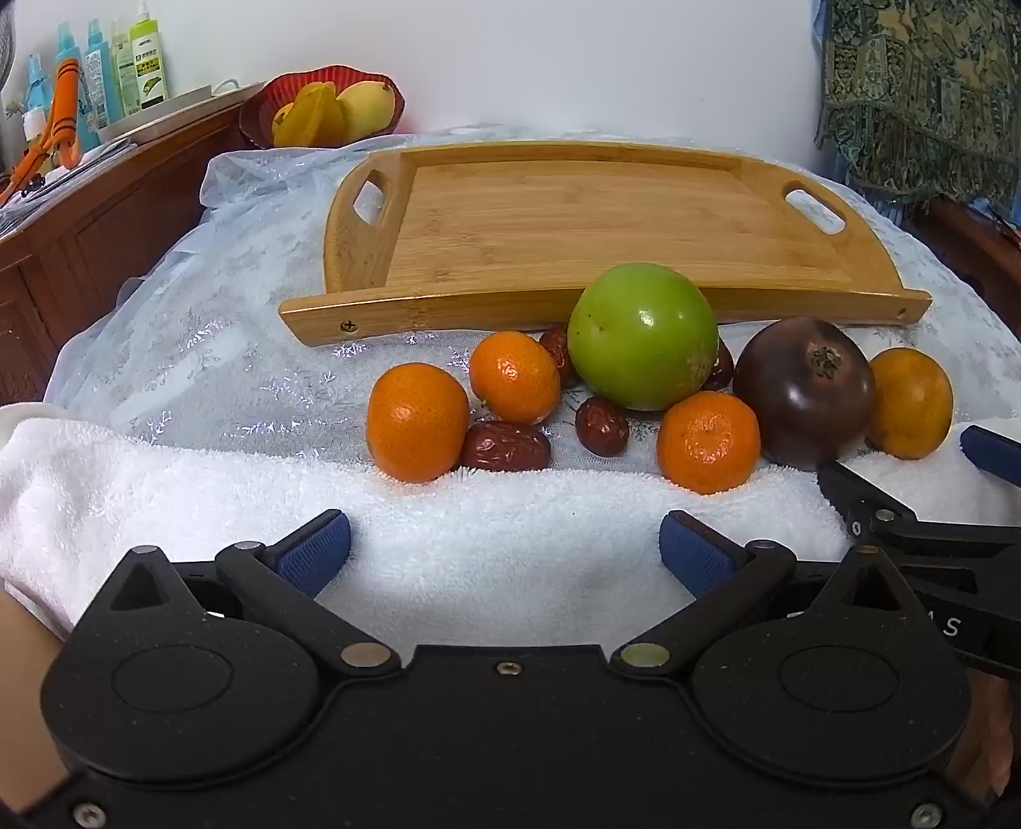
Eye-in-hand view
In this photo, of the dark purple fruit @ (804, 393) and the red bowl @ (261, 102), the more distant one is the red bowl.
Edge to edge, the green apple @ (641, 335) spans 5.8 cm.
Of the white towel @ (191, 484) and the bamboo tray @ (543, 211), the camera is closer to the white towel.
